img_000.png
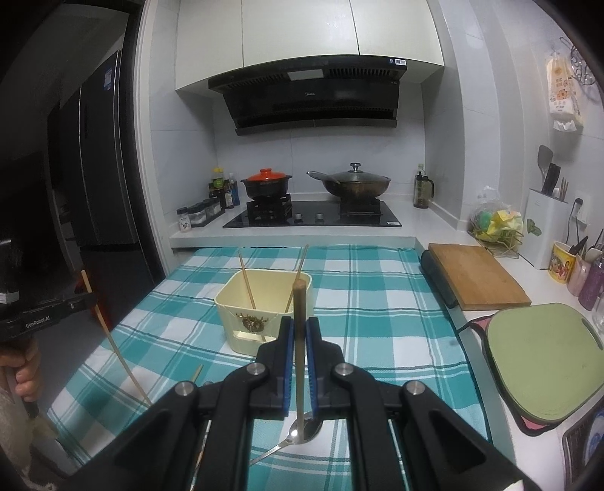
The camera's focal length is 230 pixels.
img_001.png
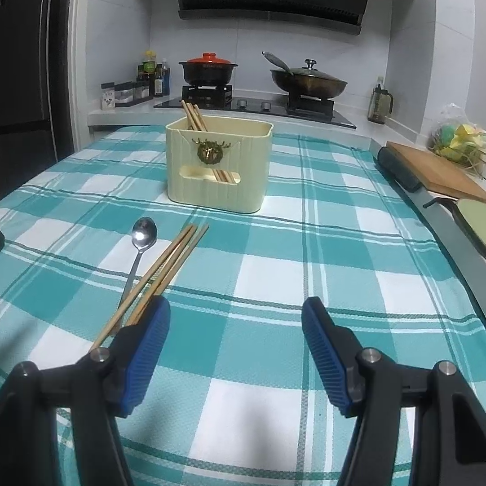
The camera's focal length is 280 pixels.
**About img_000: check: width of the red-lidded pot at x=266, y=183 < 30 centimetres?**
yes

